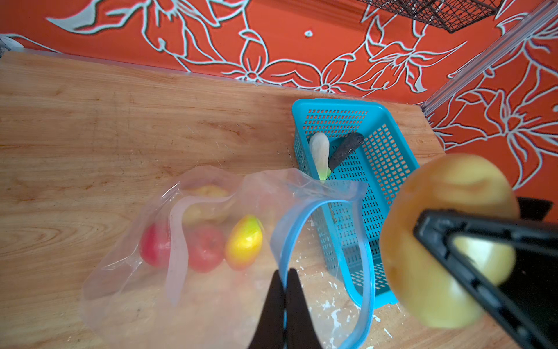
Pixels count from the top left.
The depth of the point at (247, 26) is 43.8 cm.
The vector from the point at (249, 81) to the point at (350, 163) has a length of 35.0 cm.
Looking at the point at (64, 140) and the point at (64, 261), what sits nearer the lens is the point at (64, 261).
